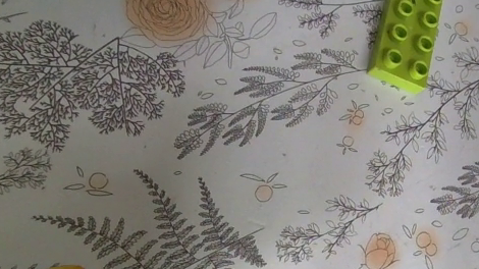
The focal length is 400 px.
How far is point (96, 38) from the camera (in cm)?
18.4
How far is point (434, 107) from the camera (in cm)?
22.4
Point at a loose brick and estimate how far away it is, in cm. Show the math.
Location: (408, 29)
Edges: (378, 25), (435, 40)
Span in pixels = √((435 - 378)² + (40 - 25)²) = 59 px
Physical span ≈ 3.3 cm
Depth = focal length × physical span / span in pixels = 400 × 3.3 / 59 = 22.4 cm
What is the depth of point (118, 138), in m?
0.18
